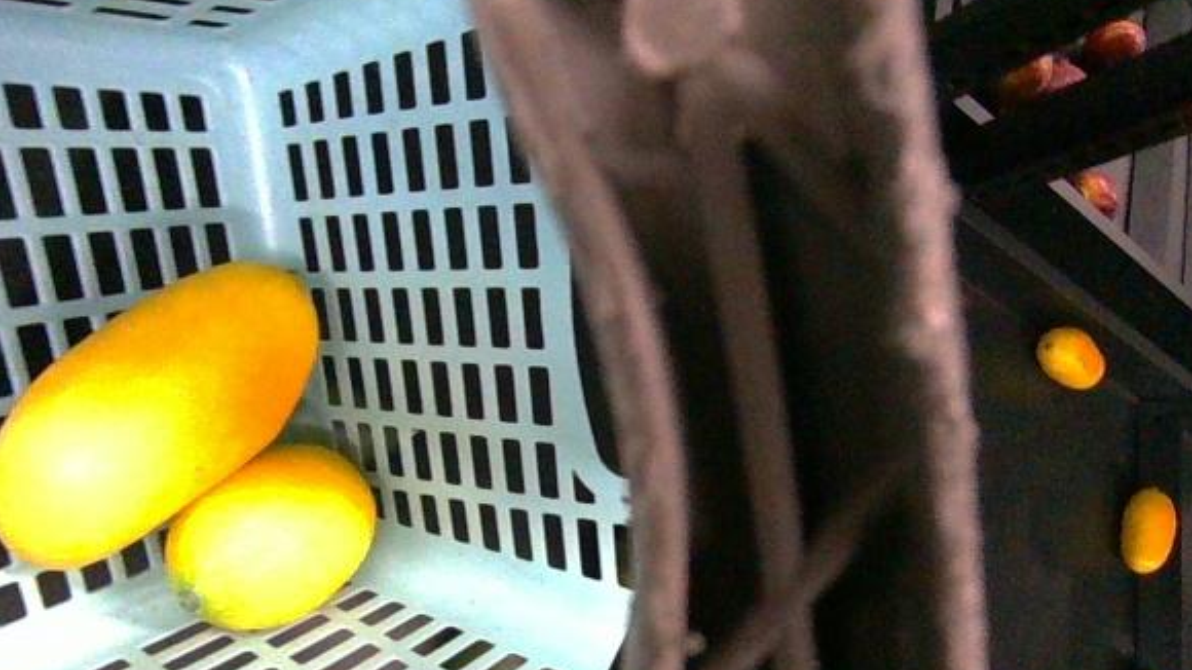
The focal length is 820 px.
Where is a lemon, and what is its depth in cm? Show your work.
Pixel: (274, 535)
Edges: (191, 603), (362, 477)
Size in the image = sqrt((362 - 191)^2 + (603 - 477)^2) = 212 px
Physical size: about 7.0 cm
Distance from the camera = focal length * physical size / size in the image = 820 * 7.0 / 212 = 27.1 cm
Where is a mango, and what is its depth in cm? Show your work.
Pixel: (151, 442)
Edges: (97, 332), (209, 494)
Size in the image = sqrt((209 - 97)^2 + (494 - 332)^2) = 197 px
Physical size: about 5.8 cm
Distance from the camera = focal length * physical size / size in the image = 820 * 5.8 / 197 = 24.1 cm
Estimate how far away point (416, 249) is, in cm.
28.2
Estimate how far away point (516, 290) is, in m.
0.27
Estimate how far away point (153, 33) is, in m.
0.27
